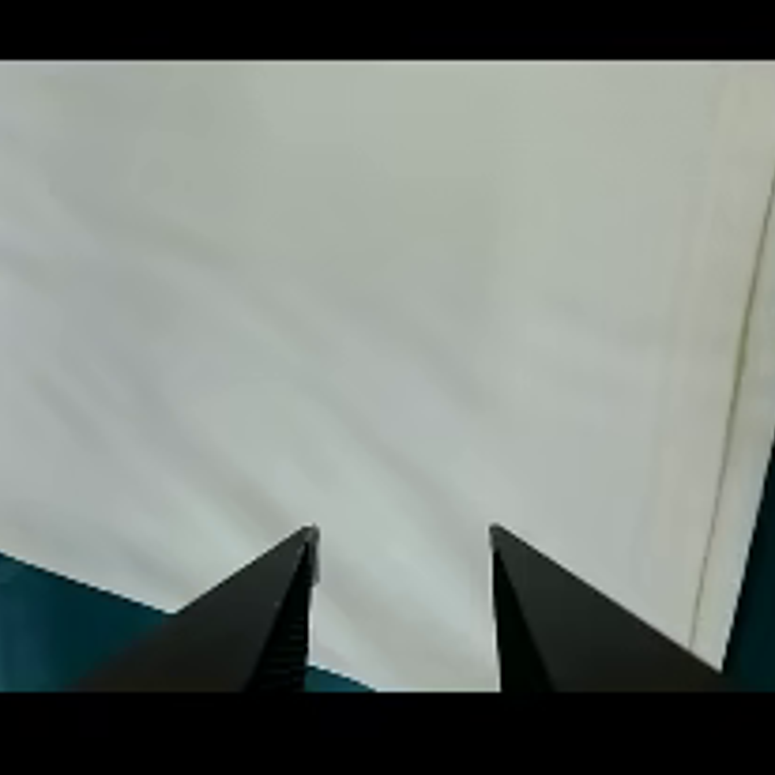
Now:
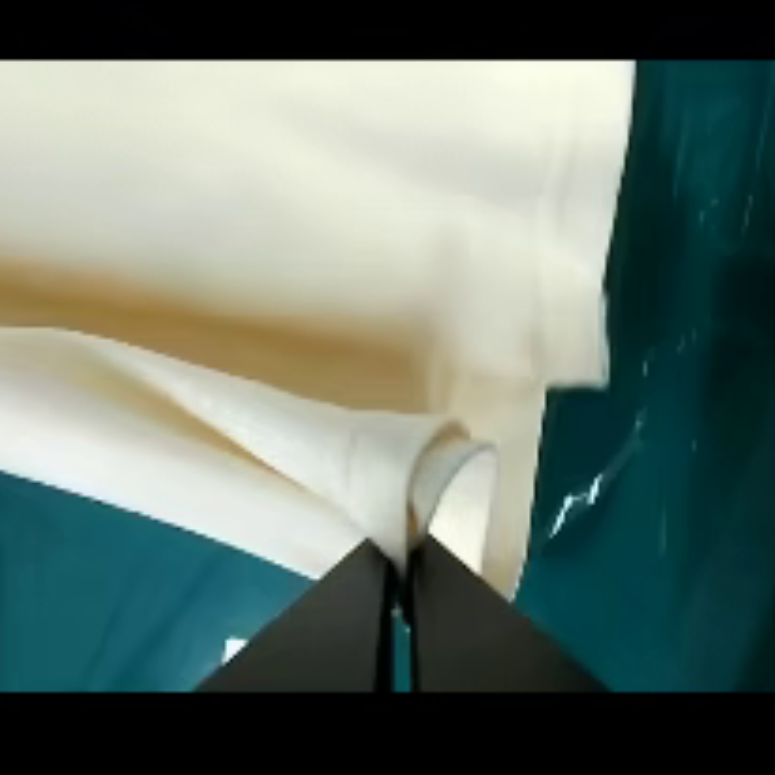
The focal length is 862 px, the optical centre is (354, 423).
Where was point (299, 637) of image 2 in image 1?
on the gripper
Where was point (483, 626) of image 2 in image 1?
on the gripper
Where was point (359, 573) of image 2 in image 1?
on the gripper
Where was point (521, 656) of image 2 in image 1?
on the gripper
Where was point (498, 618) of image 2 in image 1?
on the gripper
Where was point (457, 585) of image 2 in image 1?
on the gripper
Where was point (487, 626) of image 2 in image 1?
on the gripper
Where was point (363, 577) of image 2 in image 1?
on the gripper
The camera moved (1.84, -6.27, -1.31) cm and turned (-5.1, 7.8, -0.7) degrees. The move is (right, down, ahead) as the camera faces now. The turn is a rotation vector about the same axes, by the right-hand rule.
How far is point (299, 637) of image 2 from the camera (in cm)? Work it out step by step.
Match in image 1: it moves with the camera, so can't triangulate
Estimated depth ≈ 11.7 cm
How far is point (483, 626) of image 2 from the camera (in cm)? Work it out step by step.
Match in image 1: it moves with the camera, so can't triangulate
Estimated depth ≈ 12.0 cm
